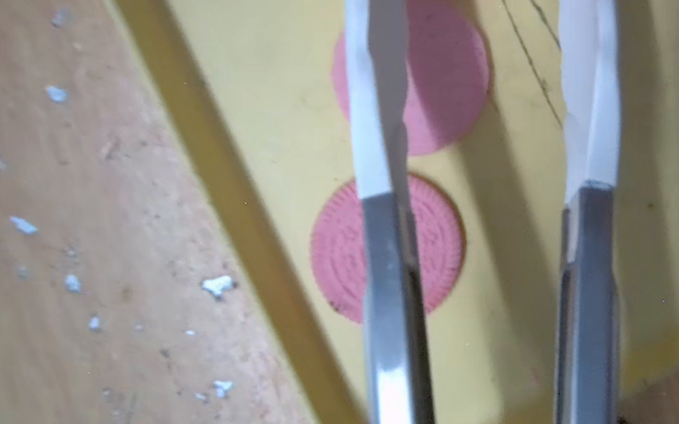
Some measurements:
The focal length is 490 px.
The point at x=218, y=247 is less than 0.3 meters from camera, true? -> yes
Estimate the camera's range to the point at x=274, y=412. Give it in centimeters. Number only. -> 16.1
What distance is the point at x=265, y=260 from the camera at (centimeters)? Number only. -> 15.0
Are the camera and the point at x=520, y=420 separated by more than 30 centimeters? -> no
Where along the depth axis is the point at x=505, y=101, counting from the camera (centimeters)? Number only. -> 13.3
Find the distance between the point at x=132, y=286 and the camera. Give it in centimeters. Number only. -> 16.3
